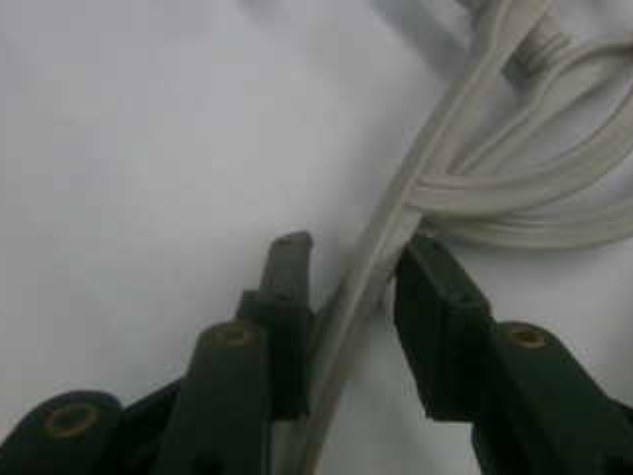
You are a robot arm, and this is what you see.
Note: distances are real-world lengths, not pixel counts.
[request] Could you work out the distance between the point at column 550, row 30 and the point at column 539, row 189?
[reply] Around 4.0 centimetres.
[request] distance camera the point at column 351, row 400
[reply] 11.2 centimetres.
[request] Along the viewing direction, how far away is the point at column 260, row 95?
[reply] I'd say 12.3 centimetres.
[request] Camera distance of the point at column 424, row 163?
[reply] Close to 9.2 centimetres.
